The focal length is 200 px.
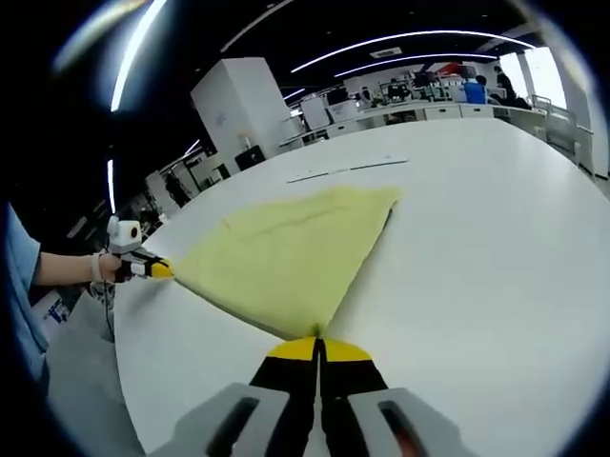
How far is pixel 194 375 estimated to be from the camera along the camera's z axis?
5.17 inches

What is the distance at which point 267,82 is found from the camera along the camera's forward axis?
7.935 ft

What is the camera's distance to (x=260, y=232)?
28.8 cm

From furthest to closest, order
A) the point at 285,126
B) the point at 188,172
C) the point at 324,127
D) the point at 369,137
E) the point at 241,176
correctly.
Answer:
the point at 188,172 > the point at 285,126 > the point at 324,127 > the point at 241,176 > the point at 369,137

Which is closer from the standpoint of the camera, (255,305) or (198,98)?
(255,305)

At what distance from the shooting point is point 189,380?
128mm

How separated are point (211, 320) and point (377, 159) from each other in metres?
0.421

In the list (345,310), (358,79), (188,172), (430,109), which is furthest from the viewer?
(188,172)

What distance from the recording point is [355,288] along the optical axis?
15.7cm

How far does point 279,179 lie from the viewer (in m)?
0.578

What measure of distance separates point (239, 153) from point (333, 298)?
10.361 ft

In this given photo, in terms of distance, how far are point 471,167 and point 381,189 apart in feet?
0.551

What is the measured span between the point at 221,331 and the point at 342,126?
2.357m

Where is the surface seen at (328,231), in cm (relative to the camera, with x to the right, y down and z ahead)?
(1.4, -1.3, 21.7)

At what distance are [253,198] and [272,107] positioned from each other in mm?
2904

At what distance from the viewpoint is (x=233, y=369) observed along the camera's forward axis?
0.129 meters

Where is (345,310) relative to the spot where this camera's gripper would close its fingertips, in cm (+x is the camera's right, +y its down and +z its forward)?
(1.1, -0.5, 1.5)

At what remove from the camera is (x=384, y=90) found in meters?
4.199

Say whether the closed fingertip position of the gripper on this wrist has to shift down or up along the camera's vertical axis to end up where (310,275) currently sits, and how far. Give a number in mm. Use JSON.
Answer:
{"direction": "up", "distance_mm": 28}

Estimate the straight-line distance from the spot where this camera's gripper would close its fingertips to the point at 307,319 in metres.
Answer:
0.018

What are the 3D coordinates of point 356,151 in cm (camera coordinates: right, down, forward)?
(11.7, -25.9, 51.6)

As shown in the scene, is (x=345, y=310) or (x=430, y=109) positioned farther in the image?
(x=430, y=109)

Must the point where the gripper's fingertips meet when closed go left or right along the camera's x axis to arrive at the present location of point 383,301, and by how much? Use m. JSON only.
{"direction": "right", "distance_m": 0.038}

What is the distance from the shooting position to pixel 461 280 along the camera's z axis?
11.7 cm

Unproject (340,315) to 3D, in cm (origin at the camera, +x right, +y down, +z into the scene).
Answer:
(1.9, 5.3, 14.0)

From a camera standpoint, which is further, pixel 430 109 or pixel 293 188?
pixel 430 109

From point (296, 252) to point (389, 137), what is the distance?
0.562 metres
